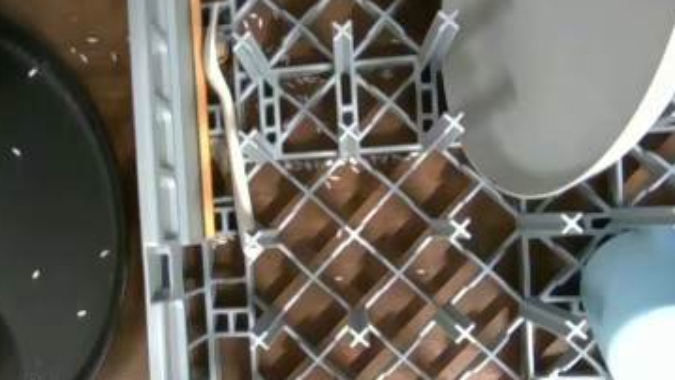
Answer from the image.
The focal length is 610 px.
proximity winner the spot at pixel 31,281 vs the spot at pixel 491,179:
the spot at pixel 491,179
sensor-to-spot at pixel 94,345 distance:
16 inches
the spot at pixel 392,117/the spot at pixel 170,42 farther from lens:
the spot at pixel 392,117
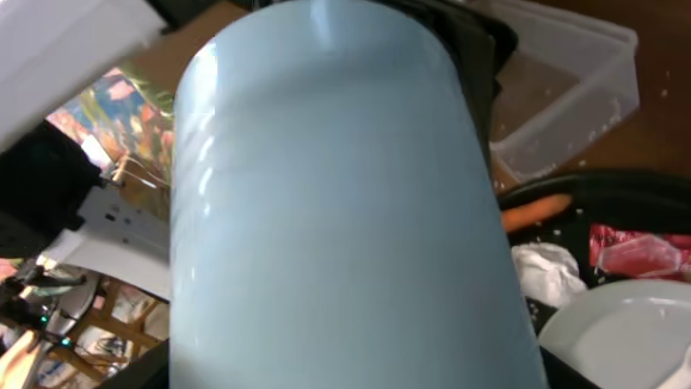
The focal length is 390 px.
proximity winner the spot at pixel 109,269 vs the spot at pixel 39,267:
the spot at pixel 109,269
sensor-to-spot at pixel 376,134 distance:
3 inches
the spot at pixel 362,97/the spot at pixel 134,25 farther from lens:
the spot at pixel 134,25
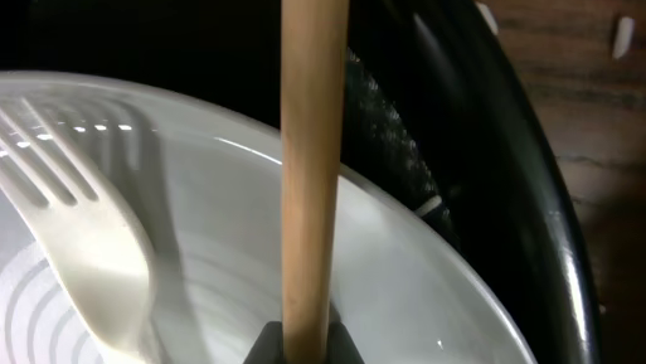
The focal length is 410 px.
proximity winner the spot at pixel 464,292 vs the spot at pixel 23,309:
the spot at pixel 464,292
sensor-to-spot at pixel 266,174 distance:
3 inches
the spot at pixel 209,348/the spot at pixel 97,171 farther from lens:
the spot at pixel 209,348
